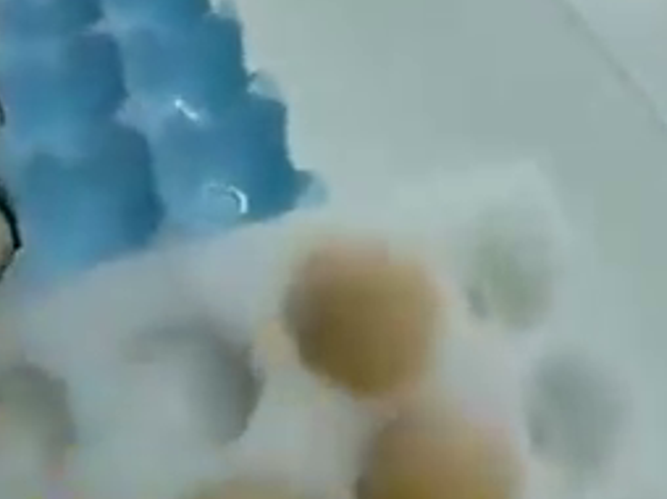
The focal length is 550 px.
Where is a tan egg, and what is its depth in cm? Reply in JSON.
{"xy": [363, 311], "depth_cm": 13.8}
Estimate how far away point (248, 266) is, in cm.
15.5
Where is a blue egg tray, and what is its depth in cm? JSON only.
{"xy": [143, 135], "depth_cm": 17.1}
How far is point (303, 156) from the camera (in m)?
0.21
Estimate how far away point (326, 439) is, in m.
0.14
